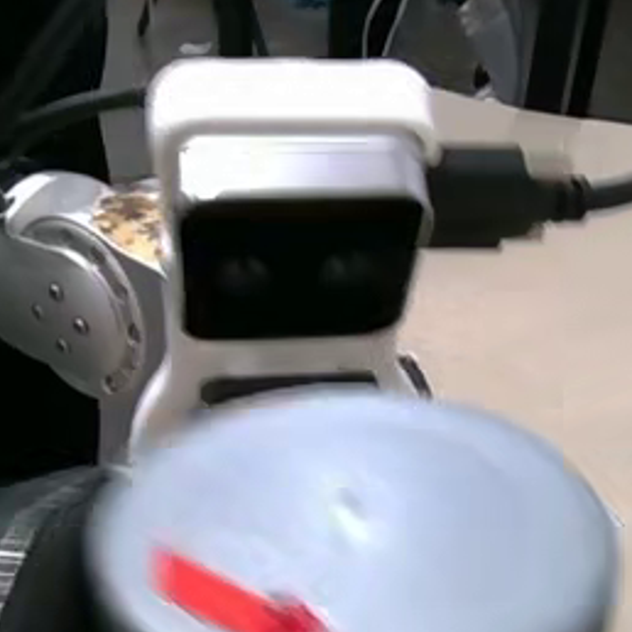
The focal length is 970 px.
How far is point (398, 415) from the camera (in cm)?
10.5
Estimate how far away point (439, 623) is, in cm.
7.9
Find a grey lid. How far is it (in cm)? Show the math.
Location: (434, 532)
Edge pixels: (96, 583), (613, 583)
Apparent span = 613 − 96 = 517 px
Actual span ≈ 4.5 cm
Depth = focal length × actual span / apparent span = 970 × 4.5 / 517 = 8.4 cm
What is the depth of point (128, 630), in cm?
7.9
